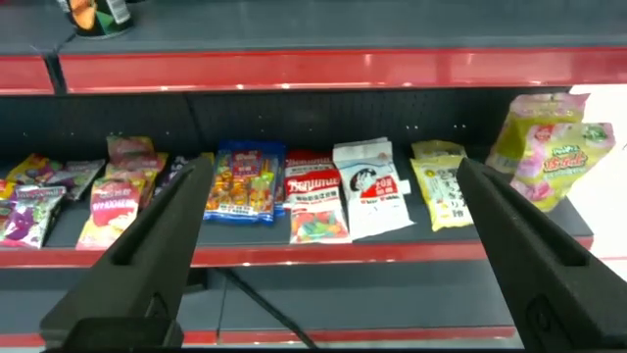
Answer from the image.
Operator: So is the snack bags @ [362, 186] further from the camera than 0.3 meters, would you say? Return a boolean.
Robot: True
